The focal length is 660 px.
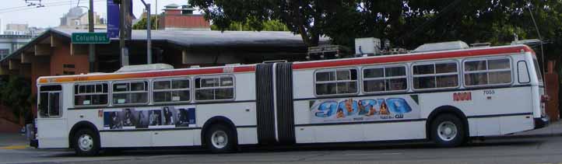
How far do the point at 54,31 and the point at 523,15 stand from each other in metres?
20.0

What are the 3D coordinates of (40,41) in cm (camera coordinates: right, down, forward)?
(-1150, -193, 3134)

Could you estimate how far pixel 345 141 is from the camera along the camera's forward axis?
17734 mm

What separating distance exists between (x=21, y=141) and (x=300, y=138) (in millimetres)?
15669

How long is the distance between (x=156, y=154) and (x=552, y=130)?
12769mm

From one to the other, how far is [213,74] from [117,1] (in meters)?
6.35

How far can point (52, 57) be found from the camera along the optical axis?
32531mm

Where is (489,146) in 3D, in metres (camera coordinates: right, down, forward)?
(5.32, 1.65, 16.78)

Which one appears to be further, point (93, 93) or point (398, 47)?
point (398, 47)

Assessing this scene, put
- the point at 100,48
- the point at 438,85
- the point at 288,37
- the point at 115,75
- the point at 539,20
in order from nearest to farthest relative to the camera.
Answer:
the point at 438,85, the point at 115,75, the point at 539,20, the point at 100,48, the point at 288,37

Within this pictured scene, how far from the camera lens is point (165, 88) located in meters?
19.4

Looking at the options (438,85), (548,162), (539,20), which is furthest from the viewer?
(539,20)

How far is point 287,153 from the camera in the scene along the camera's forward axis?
18.0 meters

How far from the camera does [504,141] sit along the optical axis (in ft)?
61.7

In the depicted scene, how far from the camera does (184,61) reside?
95.3 feet

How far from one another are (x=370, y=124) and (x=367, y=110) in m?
0.39

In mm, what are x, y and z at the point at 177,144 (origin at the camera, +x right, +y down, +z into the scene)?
(-3024, 1849, 19250)

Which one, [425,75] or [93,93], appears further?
[93,93]

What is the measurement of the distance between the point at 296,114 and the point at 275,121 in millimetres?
645

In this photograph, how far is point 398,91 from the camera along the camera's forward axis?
56.1ft

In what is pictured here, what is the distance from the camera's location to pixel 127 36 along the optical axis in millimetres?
23594

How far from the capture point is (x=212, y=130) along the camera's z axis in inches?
750

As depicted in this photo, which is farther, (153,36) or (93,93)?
(153,36)
